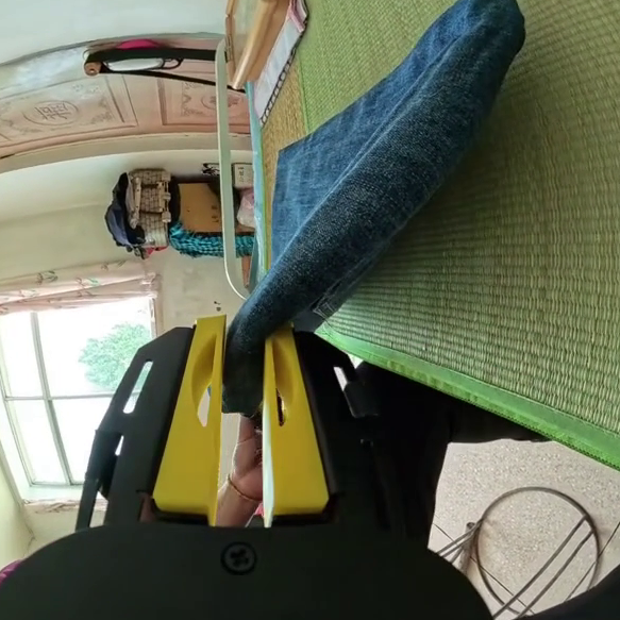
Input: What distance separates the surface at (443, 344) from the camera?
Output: 28.8 cm
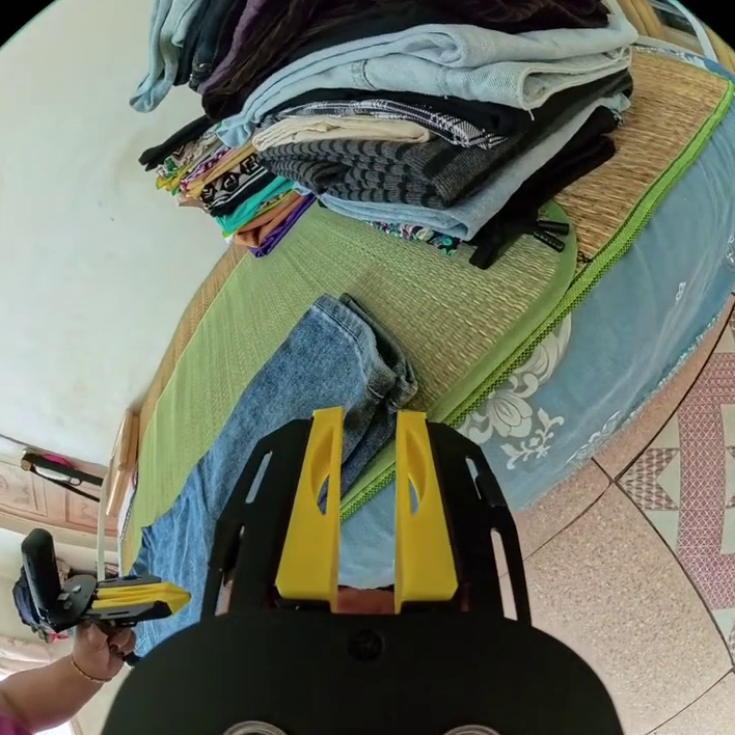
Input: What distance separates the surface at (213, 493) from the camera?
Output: 38.1 cm
